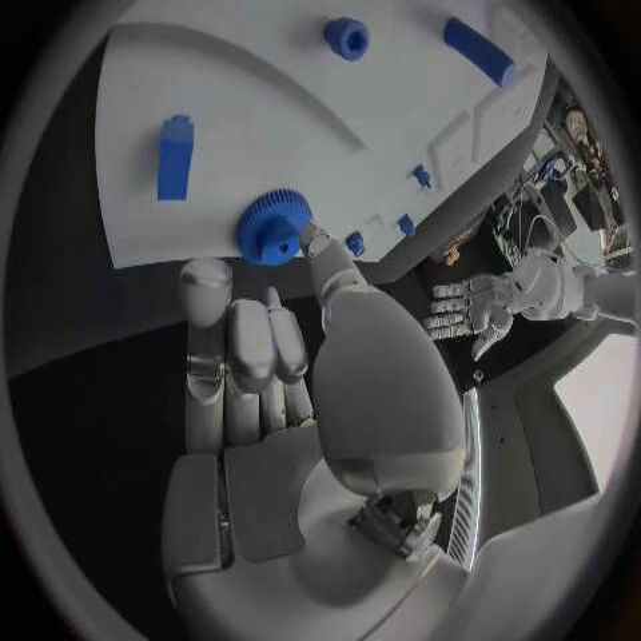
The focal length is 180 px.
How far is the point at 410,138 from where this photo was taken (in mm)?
108

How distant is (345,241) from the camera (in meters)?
0.216

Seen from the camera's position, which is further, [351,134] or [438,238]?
[438,238]

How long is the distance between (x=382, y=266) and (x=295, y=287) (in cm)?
26.3

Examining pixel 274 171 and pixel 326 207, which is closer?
pixel 274 171

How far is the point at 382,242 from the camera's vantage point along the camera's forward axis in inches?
10.92

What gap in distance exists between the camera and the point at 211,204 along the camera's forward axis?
92mm

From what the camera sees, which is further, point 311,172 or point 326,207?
point 326,207

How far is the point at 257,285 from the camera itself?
0.218 m

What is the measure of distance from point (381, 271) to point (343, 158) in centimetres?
39.5

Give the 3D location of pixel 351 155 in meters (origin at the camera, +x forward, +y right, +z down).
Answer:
(0.110, 0.026, -0.097)

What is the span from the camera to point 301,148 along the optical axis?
90mm

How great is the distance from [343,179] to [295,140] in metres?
0.056

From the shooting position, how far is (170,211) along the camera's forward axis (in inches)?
3.04

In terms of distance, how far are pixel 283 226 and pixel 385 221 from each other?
0.534 feet

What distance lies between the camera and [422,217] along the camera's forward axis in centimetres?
26.3

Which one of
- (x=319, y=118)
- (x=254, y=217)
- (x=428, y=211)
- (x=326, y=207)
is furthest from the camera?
(x=428, y=211)

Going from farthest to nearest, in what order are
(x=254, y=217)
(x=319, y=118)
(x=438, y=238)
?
(x=438, y=238)
(x=254, y=217)
(x=319, y=118)

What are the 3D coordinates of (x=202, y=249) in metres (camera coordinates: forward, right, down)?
(0.117, -0.087, -0.043)

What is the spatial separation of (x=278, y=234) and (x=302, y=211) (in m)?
0.023

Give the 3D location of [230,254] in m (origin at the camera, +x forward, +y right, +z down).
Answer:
(0.140, -0.073, -0.045)

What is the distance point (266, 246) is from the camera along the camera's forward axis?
0.121m

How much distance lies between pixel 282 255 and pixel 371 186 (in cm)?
10.1
